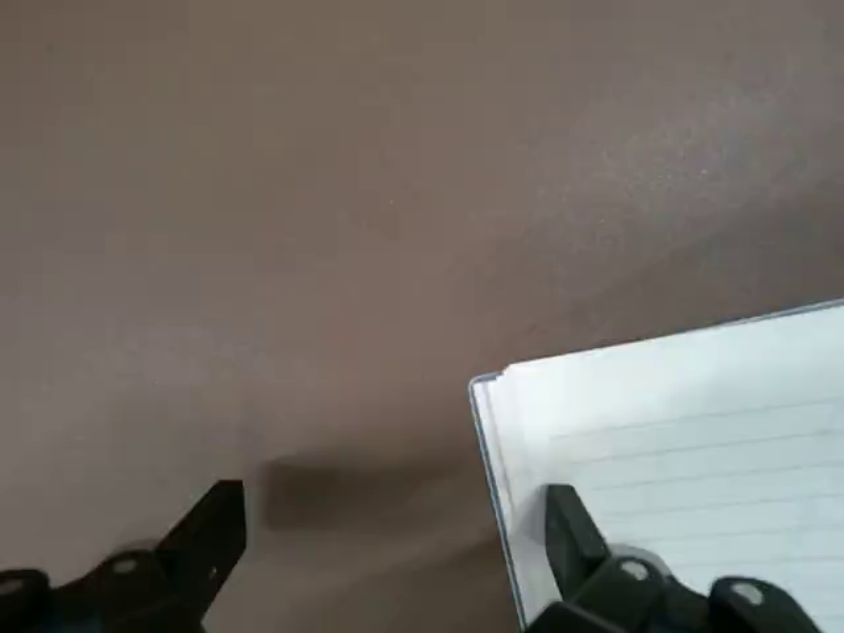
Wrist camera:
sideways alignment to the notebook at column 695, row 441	Right 83 millimeters.
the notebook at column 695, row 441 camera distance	139 millimeters.
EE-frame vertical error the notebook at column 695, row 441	Up 21 millimeters.
